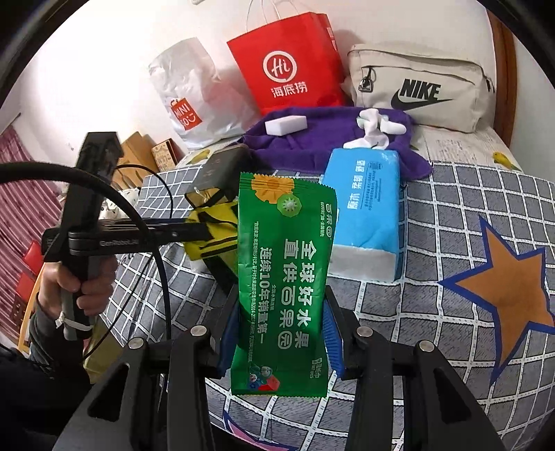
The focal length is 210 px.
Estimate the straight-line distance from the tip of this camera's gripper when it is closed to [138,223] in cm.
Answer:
11.4

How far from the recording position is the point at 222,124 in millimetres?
501

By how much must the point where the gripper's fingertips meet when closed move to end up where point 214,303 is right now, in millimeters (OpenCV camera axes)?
(-83, 44, 111)

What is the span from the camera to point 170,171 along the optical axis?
0.50m

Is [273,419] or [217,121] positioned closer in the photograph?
[273,419]

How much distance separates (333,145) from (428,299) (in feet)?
1.00

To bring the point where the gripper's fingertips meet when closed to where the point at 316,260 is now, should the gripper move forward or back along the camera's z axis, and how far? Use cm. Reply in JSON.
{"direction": "back", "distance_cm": 2.5}

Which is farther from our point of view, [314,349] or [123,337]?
[123,337]

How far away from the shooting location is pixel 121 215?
1.02 metres

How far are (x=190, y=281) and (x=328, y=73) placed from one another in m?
0.48

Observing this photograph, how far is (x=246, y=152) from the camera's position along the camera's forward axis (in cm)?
34.7

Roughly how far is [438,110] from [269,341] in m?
0.49

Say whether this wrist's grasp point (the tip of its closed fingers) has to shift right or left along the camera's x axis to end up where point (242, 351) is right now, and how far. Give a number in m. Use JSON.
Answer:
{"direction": "left", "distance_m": 0.021}

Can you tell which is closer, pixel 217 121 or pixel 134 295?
pixel 134 295

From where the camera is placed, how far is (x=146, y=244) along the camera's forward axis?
0.14 metres

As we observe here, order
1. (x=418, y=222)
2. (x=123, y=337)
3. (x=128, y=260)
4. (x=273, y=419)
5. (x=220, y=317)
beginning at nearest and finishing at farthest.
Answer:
(x=220, y=317)
(x=273, y=419)
(x=418, y=222)
(x=123, y=337)
(x=128, y=260)

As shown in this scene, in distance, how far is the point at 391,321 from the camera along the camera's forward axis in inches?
6.28

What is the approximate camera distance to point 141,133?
83.6 centimetres

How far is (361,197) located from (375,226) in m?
0.04

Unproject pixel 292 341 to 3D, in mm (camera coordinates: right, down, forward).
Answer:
(6, 55, 101)

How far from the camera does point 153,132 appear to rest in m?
0.82

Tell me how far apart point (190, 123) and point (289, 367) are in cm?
60.3

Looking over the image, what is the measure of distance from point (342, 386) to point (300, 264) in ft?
0.39

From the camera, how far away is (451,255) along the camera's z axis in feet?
0.58

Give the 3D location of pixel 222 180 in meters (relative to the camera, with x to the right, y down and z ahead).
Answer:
(-0.087, -0.080, 0.297)

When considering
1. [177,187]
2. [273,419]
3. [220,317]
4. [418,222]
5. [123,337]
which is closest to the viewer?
[220,317]

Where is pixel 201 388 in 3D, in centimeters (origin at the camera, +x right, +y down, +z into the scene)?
(-2.6, 4.9, 5.2)
